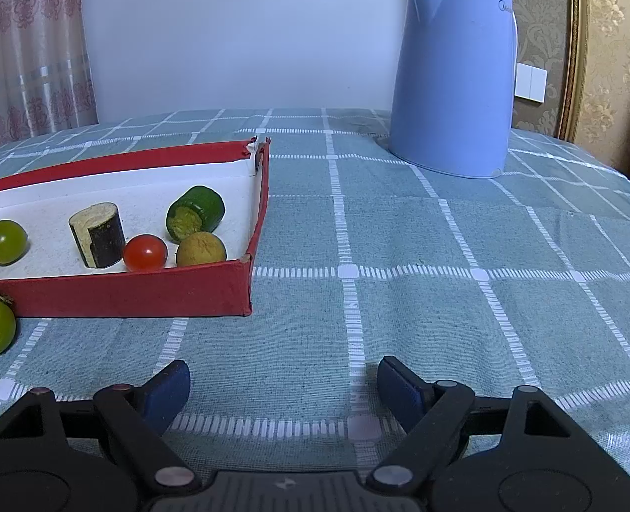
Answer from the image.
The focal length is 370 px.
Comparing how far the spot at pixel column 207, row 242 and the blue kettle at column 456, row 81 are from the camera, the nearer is the spot at pixel column 207, row 242.
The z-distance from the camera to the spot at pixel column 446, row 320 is 189 mm.
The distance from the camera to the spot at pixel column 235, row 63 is 1012 mm.
